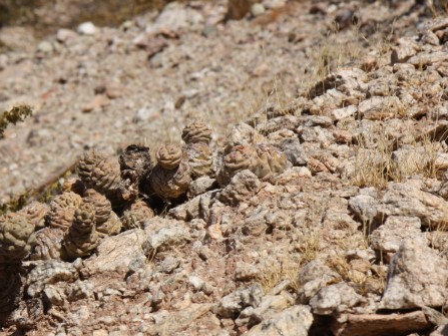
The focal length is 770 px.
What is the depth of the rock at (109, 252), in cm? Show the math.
Opposite edges: (80, 271), (143, 249)
True size: about 39.5 cm
Apparent size = sqrt((143 - 80)^2 + (271 - 249)^2) = 67 px
Depth = focal length * true size / apparent size = 770 * 39.5 / 67 = 454.0 cm
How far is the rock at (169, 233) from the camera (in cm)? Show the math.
Opposite edges: (143, 247), (190, 229)
True size: about 29.5 cm
Apparent size = sqrt((190 - 143)^2 + (247 - 229)^2) = 50 px
Depth = focal length * true size / apparent size = 770 * 29.5 / 50 = 454.3 cm
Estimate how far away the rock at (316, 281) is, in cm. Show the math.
Opposite edges: (298, 299), (337, 272)
True size: about 23.6 cm
Apparent size = sqrt((337 - 298)^2 + (299 - 272)^2) = 47 px
Depth = focal length * true size / apparent size = 770 * 23.6 / 47 = 386.6 cm
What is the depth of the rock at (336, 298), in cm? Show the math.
Opposite edges: (312, 312), (360, 295)
True size: about 24.0 cm
Apparent size = sqrt((360 - 312)^2 + (312 - 295)^2) = 51 px
Depth = focal length * true size / apparent size = 770 * 24.0 / 51 = 362.4 cm
